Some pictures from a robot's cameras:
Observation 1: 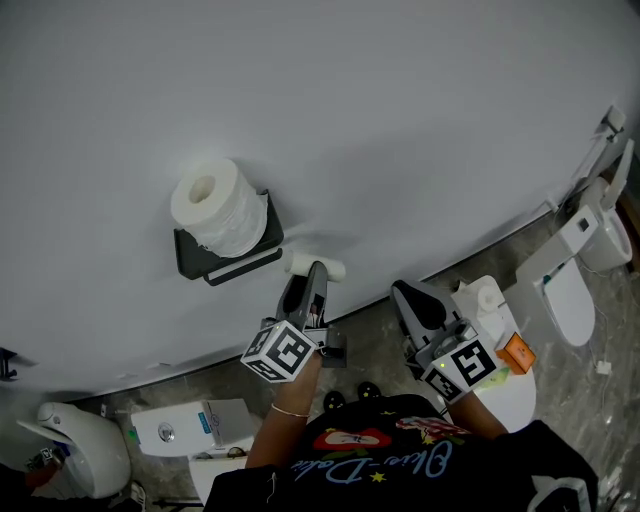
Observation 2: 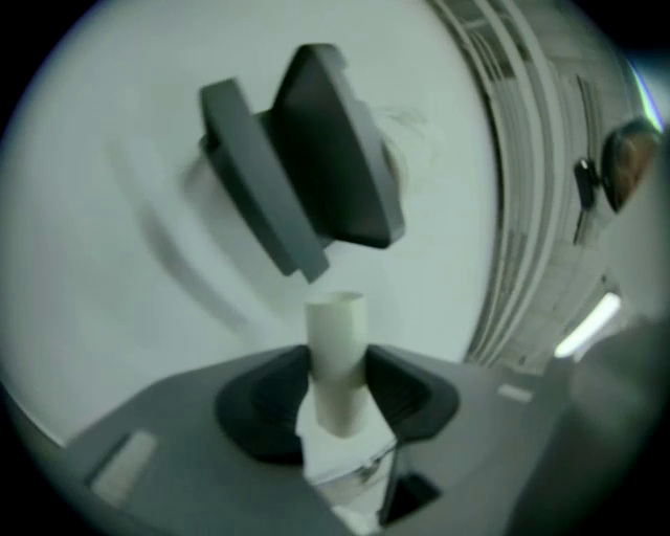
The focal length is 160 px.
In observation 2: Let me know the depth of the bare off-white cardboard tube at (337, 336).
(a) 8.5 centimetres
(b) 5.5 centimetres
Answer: (a) 8.5 centimetres
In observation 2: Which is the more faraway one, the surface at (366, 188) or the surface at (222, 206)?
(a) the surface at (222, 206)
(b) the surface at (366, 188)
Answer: (a) the surface at (222, 206)
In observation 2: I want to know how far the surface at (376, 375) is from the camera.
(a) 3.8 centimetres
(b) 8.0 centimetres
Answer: (b) 8.0 centimetres
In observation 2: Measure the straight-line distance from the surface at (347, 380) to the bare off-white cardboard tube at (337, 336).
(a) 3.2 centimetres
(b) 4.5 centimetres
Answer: (a) 3.2 centimetres
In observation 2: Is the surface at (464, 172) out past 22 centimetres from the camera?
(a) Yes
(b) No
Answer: (a) Yes
